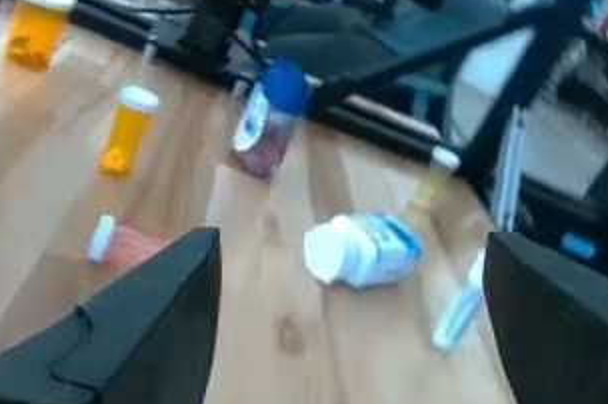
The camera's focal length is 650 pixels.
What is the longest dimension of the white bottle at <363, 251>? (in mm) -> About 90mm.
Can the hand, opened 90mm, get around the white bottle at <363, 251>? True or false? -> True.
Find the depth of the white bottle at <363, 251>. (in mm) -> Somewhere near 463mm.
